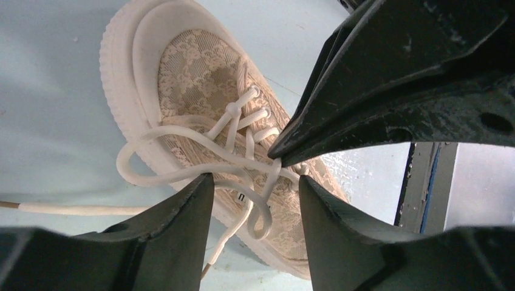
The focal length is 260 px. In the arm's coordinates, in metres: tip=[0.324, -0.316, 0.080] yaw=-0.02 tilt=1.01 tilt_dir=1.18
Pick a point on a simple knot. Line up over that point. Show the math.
Simple knot: at (233, 109)
Spot straight below the gripper: (248, 176)
Gap right in the picture ≈ -0.008 m
Gap up in the picture ≈ 0.040 m
Picture right, in the arm's axes = (cos(yaw), sin(yaw)) = (cos(-0.02), sin(-0.02)) = (1.000, -0.020)
Picture up, in the arm's axes = (-sin(yaw), cos(yaw)) = (0.020, 1.000)
Move = gap right * picture right + gap up * picture up = -0.008 * (1.000, -0.020) + 0.040 * (0.020, 1.000) = (-0.007, 0.040) m
Goal = tip + move = (0.324, -0.316) + (-0.007, 0.040) = (0.317, -0.276) m
Distance to move = sqrt((-0.007)^2 + 0.040^2) = 0.041 m
Already lined up (within 0.02 m)? 0.041 >= 0.02, so no
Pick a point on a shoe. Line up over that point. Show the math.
Shoe: at (192, 100)
Spot straight below the gripper: (248, 176)
Gap right in the picture ≈ -0.030 m
Gap up in the picture ≈ 0.045 m
Picture right, in the arm's axes = (cos(yaw), sin(yaw)) = (cos(-0.02), sin(-0.02)) = (1.000, -0.020)
Picture up, in the arm's axes = (-sin(yaw), cos(yaw)) = (0.020, 1.000)
Move = gap right * picture right + gap up * picture up = -0.030 * (1.000, -0.020) + 0.045 * (0.020, 1.000) = (-0.029, 0.046) m
Goal = tip + move = (0.324, -0.316) + (-0.029, 0.046) = (0.295, -0.270) m
Distance to move = sqrt((-0.029)^2 + 0.046^2) = 0.054 m
Already lined up (within 0.02 m)? 0.054 >= 0.02, so no
